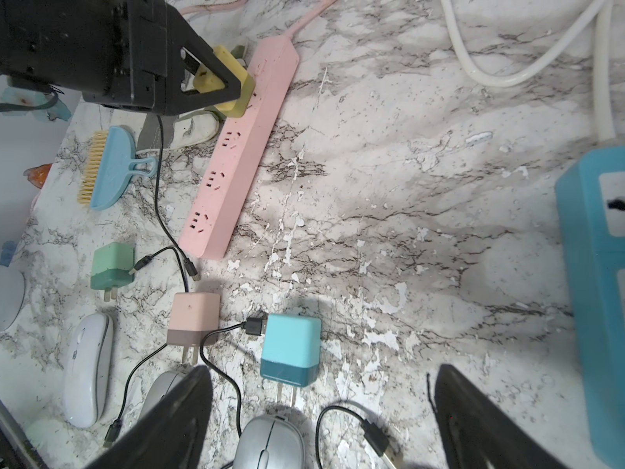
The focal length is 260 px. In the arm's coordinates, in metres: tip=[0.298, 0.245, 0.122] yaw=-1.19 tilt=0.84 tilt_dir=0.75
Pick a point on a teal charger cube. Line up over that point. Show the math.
Teal charger cube: pixel (291, 345)
Spot straight below the gripper: (375, 351)
Offset right in the picture ≈ -0.058 m
Offset up in the picture ≈ 0.004 m
Picture right, in the arm's axes = (cos(yaw), sin(yaw)) = (cos(-1.19), sin(-1.19)) = (0.372, -0.928)
Picture up, in the arm's axes = (-sin(yaw), cos(yaw)) = (0.928, 0.372)
Move = offset right * picture right + offset up * picture up = -0.058 * (0.372, -0.928) + 0.004 * (0.928, 0.372) = (-0.018, 0.055) m
Goal = tip + move = (0.298, 0.245) + (-0.018, 0.055) = (0.280, 0.300) m
Length of the move = sqrt((-0.018)^2 + 0.055^2) = 0.058 m
Lined up before the move (within 0.02 m)? 0.058 >= 0.02, so no
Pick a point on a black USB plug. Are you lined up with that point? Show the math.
Black USB plug: pixel (254, 326)
Spot straight below the gripper: (375, 351)
Offset right in the picture ≈ -0.103 m
Offset up in the picture ≈ 0.015 m
Picture right, in the arm's axes = (cos(yaw), sin(yaw)) = (cos(-1.19), sin(-1.19)) = (0.372, -0.928)
Picture up, in the arm's axes = (-sin(yaw), cos(yaw)) = (0.928, 0.372)
Move = offset right * picture right + offset up * picture up = -0.103 * (0.372, -0.928) + 0.015 * (0.928, 0.372) = (-0.024, 0.101) m
Goal = tip + move = (0.298, 0.245) + (-0.024, 0.101) = (0.274, 0.346) m
Length of the move = sqrt((-0.024)^2 + 0.101^2) = 0.104 m
Lined up (within 0.02 m)? 0.104 >= 0.02, so no
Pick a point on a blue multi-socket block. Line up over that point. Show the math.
Blue multi-socket block: pixel (621, 284)
Spot straight below the gripper: (375, 351)
Offset right in the picture ≈ 0.134 m
Offset up in the picture ≈ 0.037 m
Picture right, in the arm's axes = (cos(yaw), sin(yaw)) = (cos(-1.19), sin(-1.19)) = (0.372, -0.928)
Picture up, in the arm's axes = (-sin(yaw), cos(yaw)) = (0.928, 0.372)
Move = offset right * picture right + offset up * picture up = 0.134 * (0.372, -0.928) + 0.037 * (0.928, 0.372) = (0.084, -0.111) m
Goal = tip + move = (0.298, 0.245) + (0.084, -0.111) = (0.382, 0.134) m
Length of the move = sqrt(0.084^2 + (-0.111)^2) = 0.139 m
Lined up before the move (within 0.02 m)? 0.139 >= 0.02, so no
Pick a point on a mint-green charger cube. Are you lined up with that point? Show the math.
Mint-green charger cube: pixel (113, 266)
Spot straight below the gripper: (375, 351)
Offset right in the picture ≈ -0.290 m
Offset up in the picture ≈ 0.074 m
Picture right, in the arm's axes = (cos(yaw), sin(yaw)) = (cos(-1.19), sin(-1.19)) = (0.372, -0.928)
Picture up, in the arm's axes = (-sin(yaw), cos(yaw)) = (0.928, 0.372)
Move = offset right * picture right + offset up * picture up = -0.290 * (0.372, -0.928) + 0.074 * (0.928, 0.372) = (-0.039, 0.297) m
Goal = tip + move = (0.298, 0.245) + (-0.039, 0.297) = (0.259, 0.542) m
Length of the move = sqrt((-0.039)^2 + 0.297^2) = 0.300 m
Lined up (within 0.02 m)? 0.300 >= 0.02, so no
